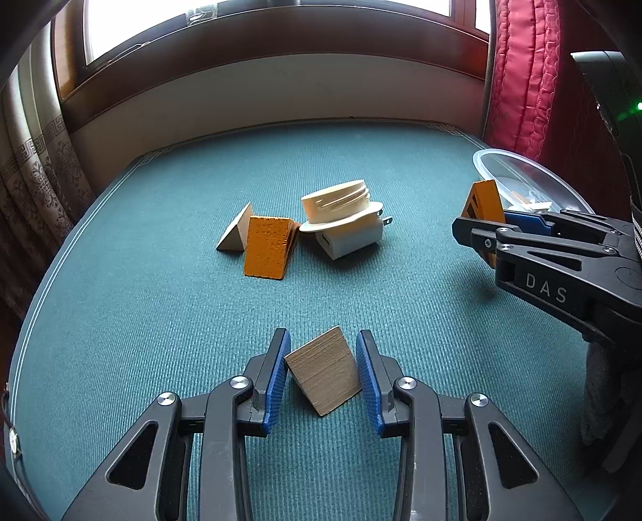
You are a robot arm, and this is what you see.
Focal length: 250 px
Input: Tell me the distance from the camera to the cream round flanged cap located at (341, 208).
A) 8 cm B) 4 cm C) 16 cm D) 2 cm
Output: C)
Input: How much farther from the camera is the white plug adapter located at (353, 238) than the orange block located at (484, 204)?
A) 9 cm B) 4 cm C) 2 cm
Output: B)
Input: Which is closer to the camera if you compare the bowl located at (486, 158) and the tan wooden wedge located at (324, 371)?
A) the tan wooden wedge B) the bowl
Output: A)
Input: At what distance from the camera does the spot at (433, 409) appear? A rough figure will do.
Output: 6 cm
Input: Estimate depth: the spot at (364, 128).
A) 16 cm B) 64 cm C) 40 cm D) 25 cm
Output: C)
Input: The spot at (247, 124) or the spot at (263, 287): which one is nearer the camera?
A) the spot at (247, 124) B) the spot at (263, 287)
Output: B)
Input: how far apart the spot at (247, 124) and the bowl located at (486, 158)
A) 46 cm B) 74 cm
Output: A)
